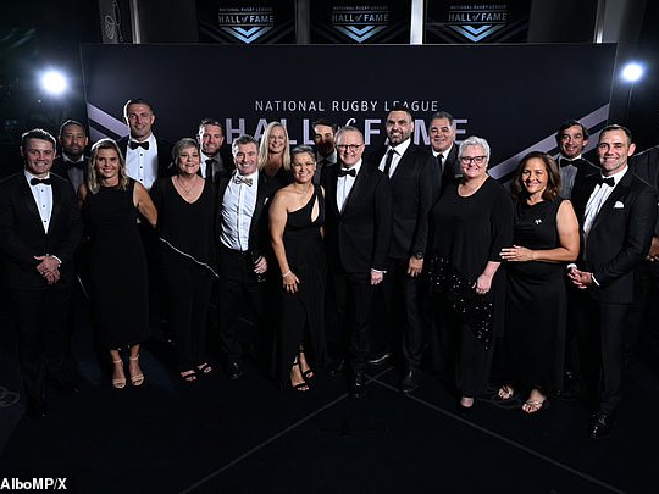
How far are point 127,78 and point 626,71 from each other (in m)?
5.21

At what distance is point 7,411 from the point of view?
3.11 metres

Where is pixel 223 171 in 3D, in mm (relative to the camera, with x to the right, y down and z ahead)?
(-723, -520, 3440)

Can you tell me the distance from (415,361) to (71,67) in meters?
4.64

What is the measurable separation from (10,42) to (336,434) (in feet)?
16.4

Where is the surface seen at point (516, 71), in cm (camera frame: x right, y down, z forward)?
(166, -156, 432)

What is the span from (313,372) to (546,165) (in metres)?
2.06

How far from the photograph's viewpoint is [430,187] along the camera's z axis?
3042mm

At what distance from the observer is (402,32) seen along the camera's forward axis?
22.0ft

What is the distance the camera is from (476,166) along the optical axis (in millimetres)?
2641

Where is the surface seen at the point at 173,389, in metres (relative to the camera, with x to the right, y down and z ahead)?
(-1.04, 0.95, 3.36)

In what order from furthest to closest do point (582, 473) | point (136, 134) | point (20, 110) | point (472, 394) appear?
point (20, 110) > point (136, 134) > point (472, 394) > point (582, 473)

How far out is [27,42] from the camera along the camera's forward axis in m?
5.13

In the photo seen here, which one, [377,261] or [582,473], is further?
[377,261]

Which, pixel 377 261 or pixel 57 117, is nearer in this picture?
pixel 377 261

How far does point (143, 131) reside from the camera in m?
3.94

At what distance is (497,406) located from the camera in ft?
10.0

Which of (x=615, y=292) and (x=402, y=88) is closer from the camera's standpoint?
(x=615, y=292)

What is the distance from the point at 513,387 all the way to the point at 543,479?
830mm

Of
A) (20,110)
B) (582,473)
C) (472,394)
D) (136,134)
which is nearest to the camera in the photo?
(582,473)

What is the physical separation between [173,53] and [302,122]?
134 centimetres

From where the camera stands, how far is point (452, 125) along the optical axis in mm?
3335

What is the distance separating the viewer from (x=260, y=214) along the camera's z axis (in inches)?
124
